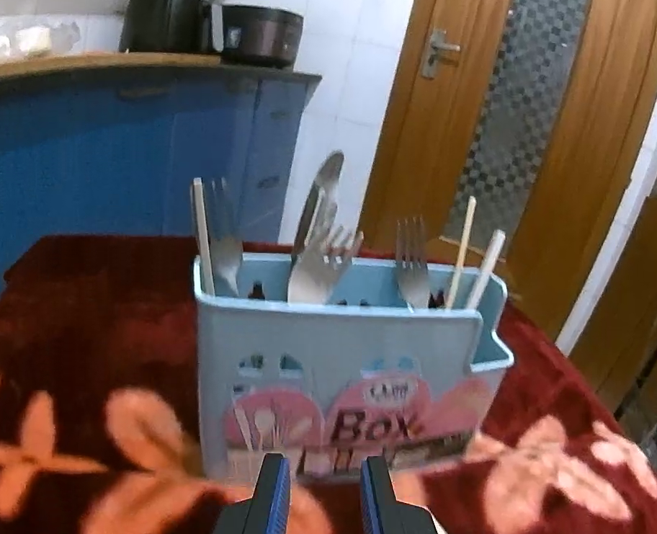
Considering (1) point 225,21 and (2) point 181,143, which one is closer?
(2) point 181,143

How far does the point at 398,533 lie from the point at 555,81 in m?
1.567

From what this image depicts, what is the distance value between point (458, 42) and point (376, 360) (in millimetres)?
1433

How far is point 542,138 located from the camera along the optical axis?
1.353 metres

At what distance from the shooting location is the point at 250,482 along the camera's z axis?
0.761 ft

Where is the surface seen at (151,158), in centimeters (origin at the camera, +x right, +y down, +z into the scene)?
(-35.9, -23.5, 85.4)

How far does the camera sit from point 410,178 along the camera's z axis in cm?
154.2

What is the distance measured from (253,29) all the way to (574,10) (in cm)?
104.5

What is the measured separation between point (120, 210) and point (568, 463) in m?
0.840

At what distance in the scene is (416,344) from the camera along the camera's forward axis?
0.218 m

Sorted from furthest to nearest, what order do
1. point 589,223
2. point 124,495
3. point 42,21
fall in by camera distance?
point 589,223 → point 42,21 → point 124,495

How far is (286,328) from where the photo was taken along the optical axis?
0.652 ft

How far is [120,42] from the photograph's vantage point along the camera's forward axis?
3.381 ft

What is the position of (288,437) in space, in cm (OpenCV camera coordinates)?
(-2.2, 9.0, 22.3)

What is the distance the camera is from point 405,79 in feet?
4.657

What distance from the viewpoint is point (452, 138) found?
4.757 ft

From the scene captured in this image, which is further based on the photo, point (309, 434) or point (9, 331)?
point (9, 331)

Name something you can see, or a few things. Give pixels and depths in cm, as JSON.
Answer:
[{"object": "wooden door", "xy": [519, 98], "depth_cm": 133.3}, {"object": "spoon", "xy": [318, 220], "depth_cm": 23.7}, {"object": "red flowered cloth", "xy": [51, 365], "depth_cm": 27.6}, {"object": "light blue utensil box", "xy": [346, 357], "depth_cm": 21.1}]
